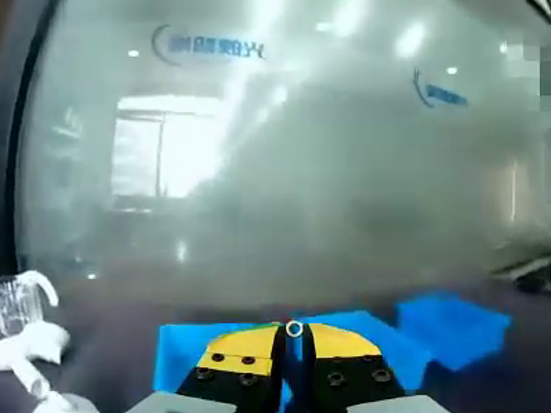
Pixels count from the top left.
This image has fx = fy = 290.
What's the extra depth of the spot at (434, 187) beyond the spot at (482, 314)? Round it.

34 cm.

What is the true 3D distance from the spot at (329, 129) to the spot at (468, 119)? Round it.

50 cm.

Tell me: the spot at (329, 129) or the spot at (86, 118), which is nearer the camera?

The spot at (86, 118).

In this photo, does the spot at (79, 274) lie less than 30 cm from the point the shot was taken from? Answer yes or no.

No.

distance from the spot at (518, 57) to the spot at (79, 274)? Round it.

170 cm.

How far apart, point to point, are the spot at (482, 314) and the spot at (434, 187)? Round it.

42 cm.

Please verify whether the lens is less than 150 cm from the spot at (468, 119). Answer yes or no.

Yes.

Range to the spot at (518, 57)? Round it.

83 cm.

